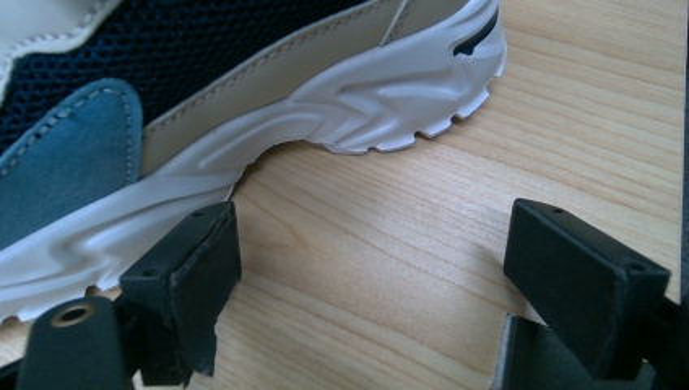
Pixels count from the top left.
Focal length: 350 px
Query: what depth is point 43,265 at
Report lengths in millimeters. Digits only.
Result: 88
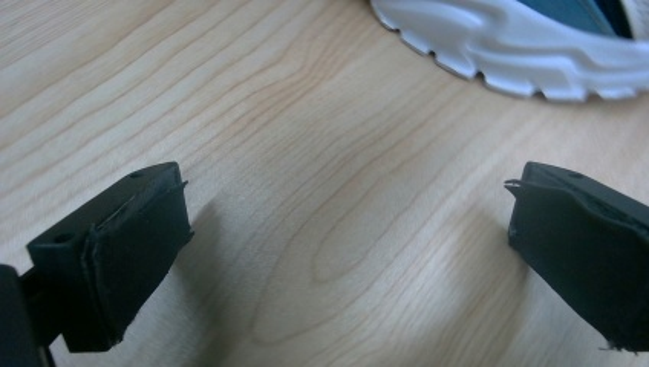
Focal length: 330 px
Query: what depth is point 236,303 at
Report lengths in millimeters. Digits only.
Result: 94
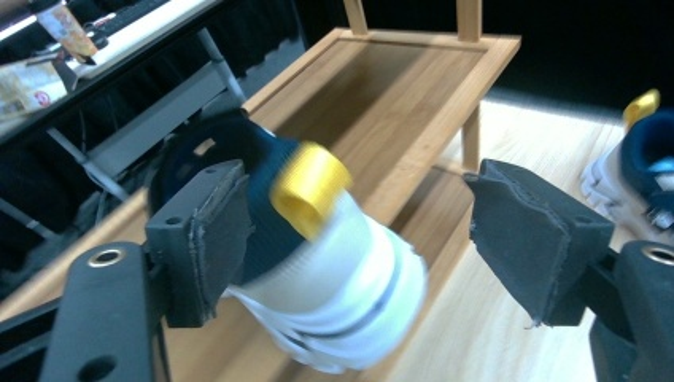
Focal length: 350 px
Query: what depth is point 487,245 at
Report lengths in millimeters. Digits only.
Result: 100
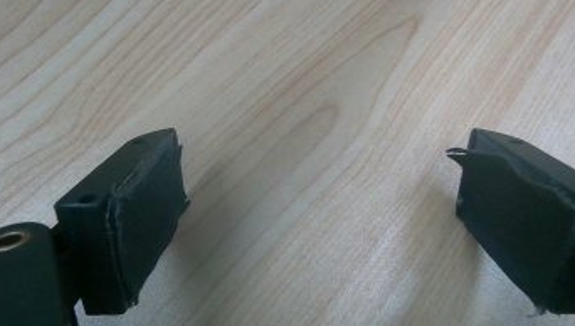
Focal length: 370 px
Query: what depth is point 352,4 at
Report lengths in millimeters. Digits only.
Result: 137
